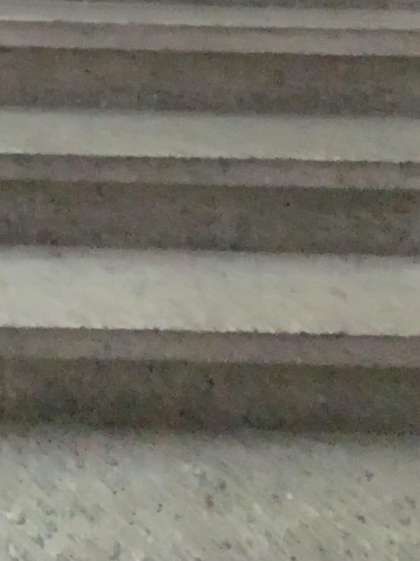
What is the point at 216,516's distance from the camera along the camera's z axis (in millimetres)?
1265

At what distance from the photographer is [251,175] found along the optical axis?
1650 millimetres

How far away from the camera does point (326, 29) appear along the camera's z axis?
6.25 ft

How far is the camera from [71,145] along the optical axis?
5.49ft

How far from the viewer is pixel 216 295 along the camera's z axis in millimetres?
1498

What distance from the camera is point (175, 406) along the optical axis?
57.2 inches

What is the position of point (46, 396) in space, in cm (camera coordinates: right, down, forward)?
(-22, 16, 146)

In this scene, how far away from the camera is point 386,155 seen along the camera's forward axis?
1.67 m

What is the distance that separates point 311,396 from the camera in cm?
145

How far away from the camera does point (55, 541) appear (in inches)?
47.6
